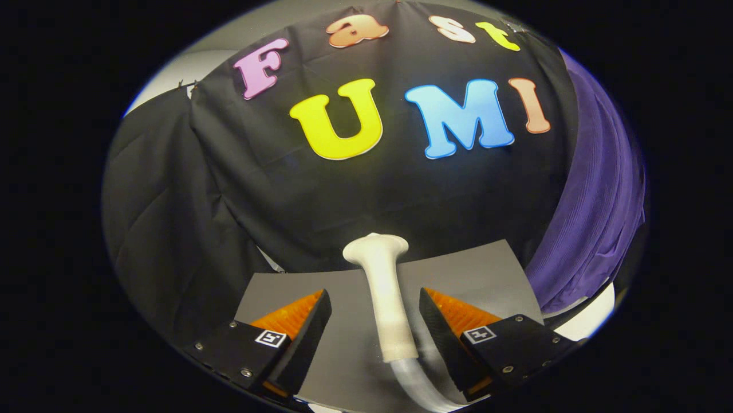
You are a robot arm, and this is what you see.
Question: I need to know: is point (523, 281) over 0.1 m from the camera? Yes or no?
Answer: Yes

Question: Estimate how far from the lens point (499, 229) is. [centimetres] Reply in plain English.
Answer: Point (499, 229) lies at roughly 75.9 cm from the camera.

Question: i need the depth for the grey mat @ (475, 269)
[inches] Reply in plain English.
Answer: The distance from the camera to the grey mat @ (475, 269) is 9.3 in.

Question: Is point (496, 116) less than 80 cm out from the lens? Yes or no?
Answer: Yes

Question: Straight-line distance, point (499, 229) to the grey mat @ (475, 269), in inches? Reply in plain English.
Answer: The direct distance between point (499, 229) and the grey mat @ (475, 269) works out to 27.7 in.

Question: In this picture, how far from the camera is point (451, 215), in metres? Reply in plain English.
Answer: The distance from the camera to point (451, 215) is 0.741 m.

